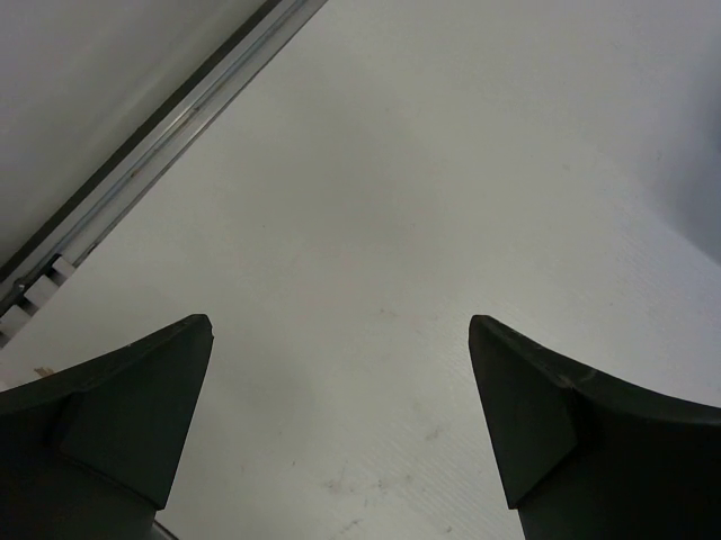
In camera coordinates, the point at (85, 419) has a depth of 7.9 cm.
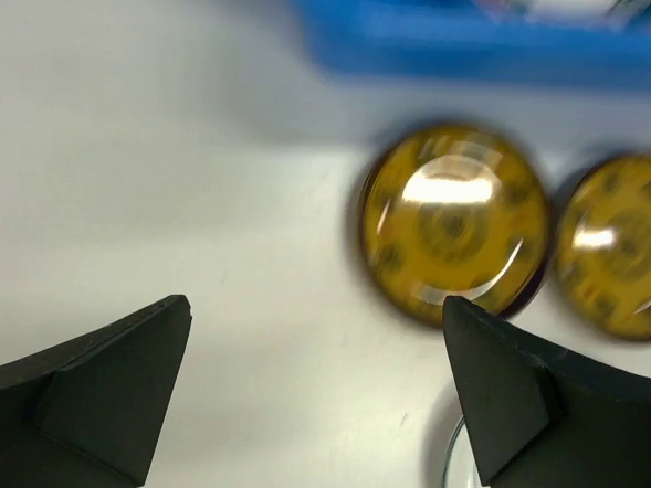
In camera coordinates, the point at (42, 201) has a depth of 27.0 cm.
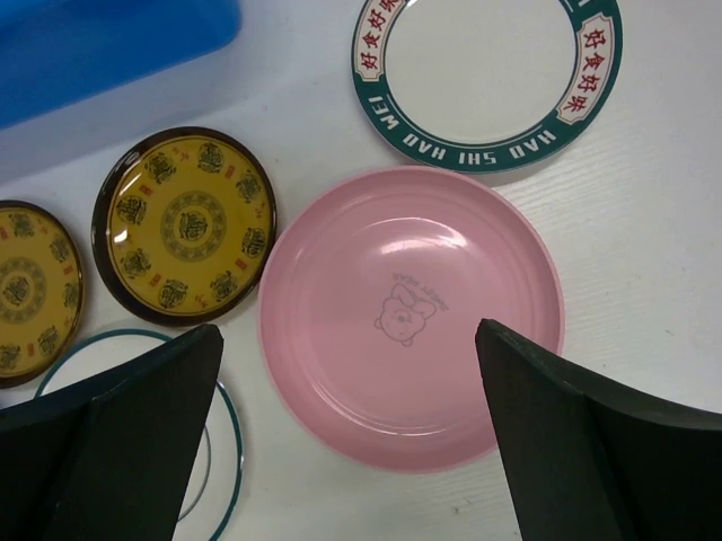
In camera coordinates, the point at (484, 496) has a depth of 30.0 cm.
